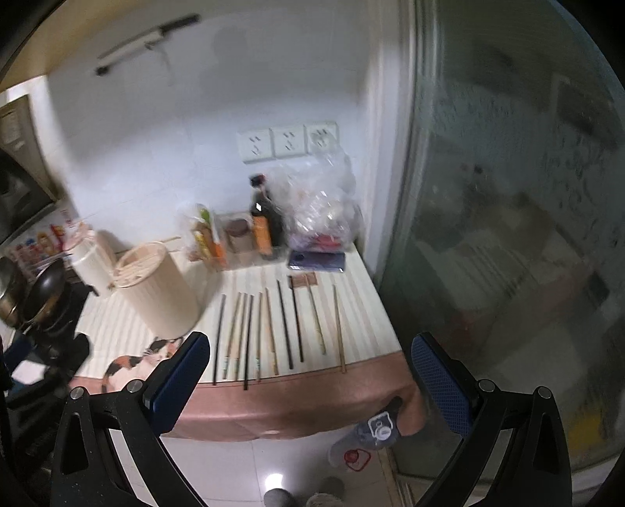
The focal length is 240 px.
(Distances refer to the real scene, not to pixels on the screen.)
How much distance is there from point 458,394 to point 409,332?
2.118ft

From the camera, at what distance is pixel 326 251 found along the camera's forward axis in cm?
67.2

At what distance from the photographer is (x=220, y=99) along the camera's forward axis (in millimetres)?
466

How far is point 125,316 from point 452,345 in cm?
85.9

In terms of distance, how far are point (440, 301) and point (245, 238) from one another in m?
0.503

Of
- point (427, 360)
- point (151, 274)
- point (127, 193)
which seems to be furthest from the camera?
point (127, 193)

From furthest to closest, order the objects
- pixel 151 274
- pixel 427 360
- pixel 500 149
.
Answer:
pixel 151 274, pixel 500 149, pixel 427 360

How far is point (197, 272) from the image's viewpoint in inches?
25.89

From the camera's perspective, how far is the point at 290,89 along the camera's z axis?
0.485 m

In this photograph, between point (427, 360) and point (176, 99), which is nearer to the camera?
point (427, 360)

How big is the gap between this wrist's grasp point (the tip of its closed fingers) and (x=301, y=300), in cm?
45.2

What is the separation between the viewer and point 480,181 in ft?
0.989

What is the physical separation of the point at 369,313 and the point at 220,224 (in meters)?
0.427

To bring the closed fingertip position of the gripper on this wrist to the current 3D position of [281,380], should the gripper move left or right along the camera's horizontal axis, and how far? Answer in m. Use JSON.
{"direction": "left", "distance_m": 0.059}

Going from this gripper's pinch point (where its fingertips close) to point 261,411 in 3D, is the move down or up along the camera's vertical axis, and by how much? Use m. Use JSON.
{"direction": "down", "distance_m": 0.243}

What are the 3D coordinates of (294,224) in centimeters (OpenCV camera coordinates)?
(-4.1, -10.3, 62.1)

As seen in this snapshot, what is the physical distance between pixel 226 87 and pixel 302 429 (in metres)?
0.842

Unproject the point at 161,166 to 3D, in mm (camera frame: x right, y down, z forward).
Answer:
(-421, -275, 545)

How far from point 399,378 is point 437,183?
0.402 meters

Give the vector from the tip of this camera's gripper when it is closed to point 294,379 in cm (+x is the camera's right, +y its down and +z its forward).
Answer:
(-3.2, 19.2, 30.7)

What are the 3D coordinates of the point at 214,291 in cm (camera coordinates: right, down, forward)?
(-25.6, 7.5, 60.4)

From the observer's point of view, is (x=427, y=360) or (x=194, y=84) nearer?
(x=427, y=360)

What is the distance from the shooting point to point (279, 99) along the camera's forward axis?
1.637 feet

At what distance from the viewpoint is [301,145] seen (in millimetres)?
593

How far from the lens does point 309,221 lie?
59.7 centimetres

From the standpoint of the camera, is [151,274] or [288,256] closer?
[151,274]

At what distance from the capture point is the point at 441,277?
1.538 ft
